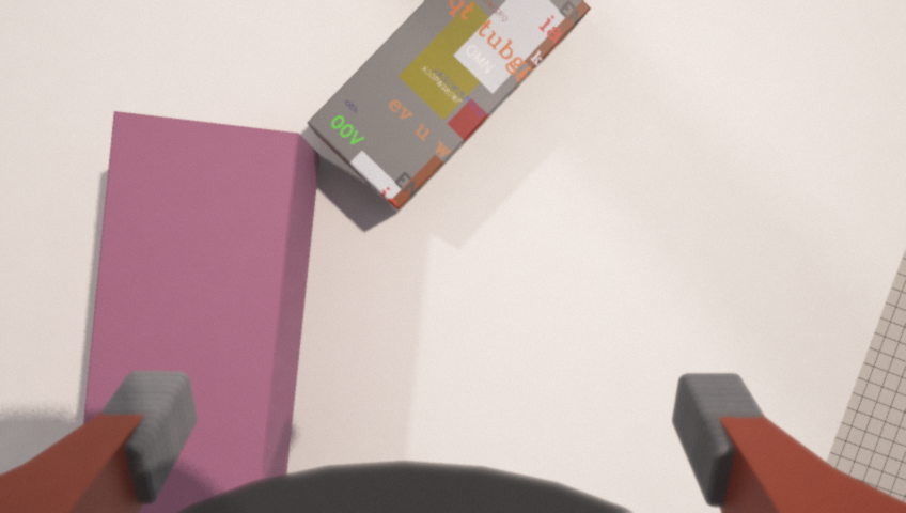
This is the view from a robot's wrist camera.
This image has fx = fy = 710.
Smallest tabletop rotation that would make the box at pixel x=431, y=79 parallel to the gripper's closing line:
46 deg
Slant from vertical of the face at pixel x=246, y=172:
90 deg
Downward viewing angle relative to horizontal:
85 deg
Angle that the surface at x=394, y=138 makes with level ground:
0 deg
